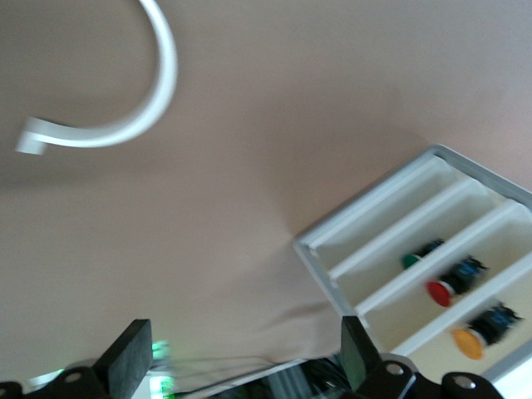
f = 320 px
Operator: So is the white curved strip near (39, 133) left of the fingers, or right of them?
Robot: It's left for the white curved strip near (39, 133).
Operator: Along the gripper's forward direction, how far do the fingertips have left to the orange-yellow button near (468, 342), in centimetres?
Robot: It's 21.3 centimetres.
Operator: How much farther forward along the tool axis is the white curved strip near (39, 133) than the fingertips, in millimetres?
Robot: The white curved strip near (39, 133): 129 millimetres.
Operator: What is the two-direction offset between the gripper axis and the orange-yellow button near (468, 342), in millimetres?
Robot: You'd move 252 millimetres to the right and 126 millimetres down.
